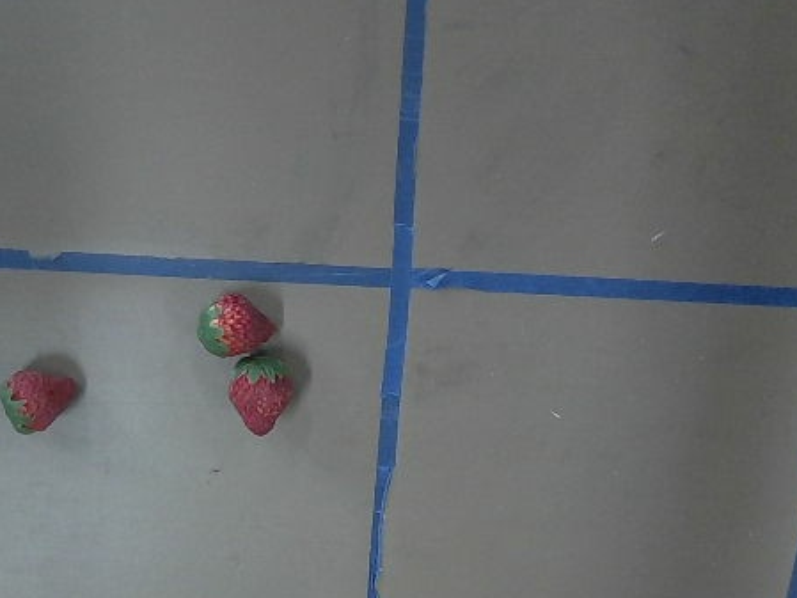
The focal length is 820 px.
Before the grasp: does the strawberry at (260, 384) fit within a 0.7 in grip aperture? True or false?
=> false
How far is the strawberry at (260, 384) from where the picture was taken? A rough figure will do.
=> 16 in
